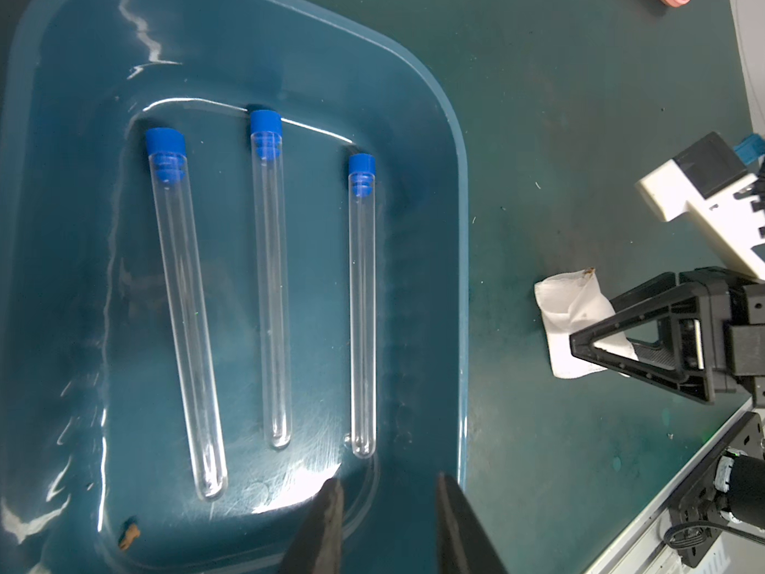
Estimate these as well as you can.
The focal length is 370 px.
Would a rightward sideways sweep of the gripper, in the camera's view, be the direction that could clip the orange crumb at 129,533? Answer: no
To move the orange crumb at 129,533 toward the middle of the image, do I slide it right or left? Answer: right
